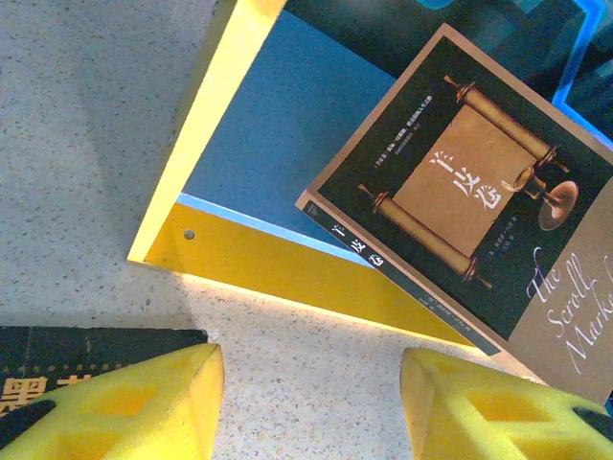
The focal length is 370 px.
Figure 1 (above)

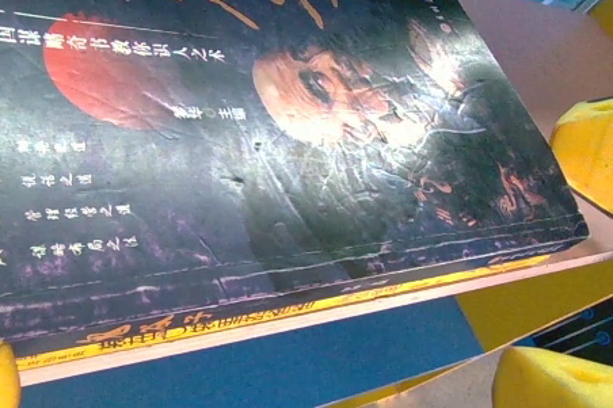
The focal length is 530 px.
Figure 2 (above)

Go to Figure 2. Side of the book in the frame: left.
